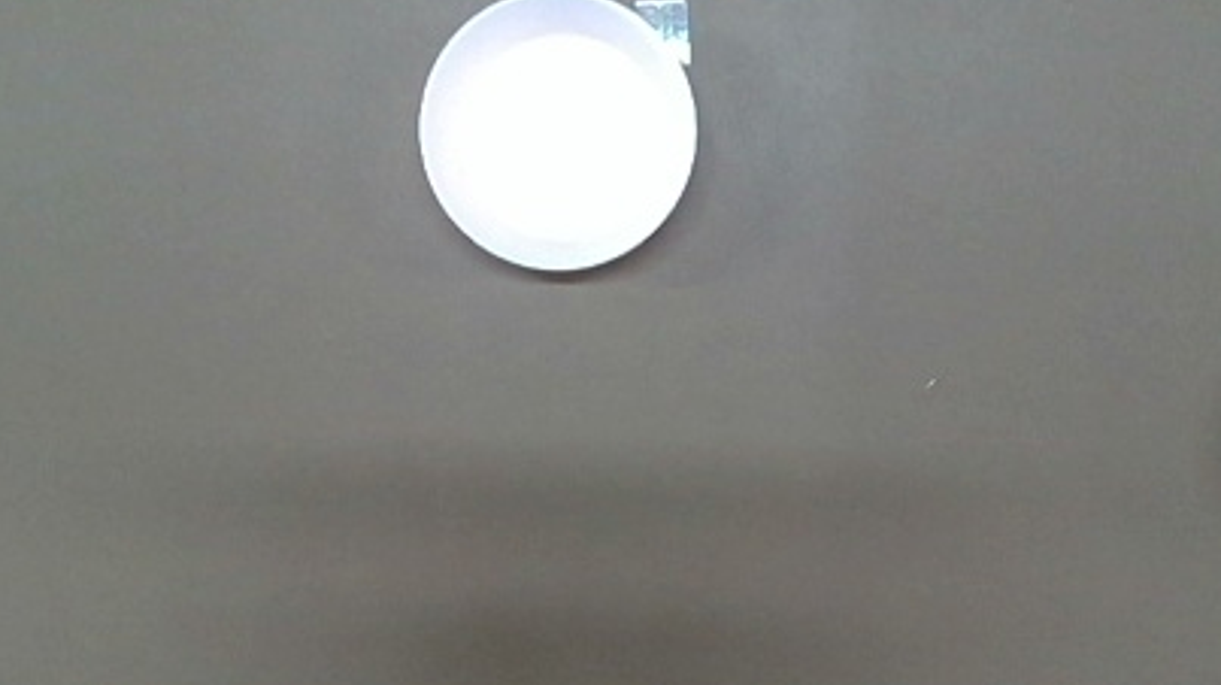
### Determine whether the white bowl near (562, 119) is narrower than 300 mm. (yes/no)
Yes.

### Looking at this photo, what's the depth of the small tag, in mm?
533

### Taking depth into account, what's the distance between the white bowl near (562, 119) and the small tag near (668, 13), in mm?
68

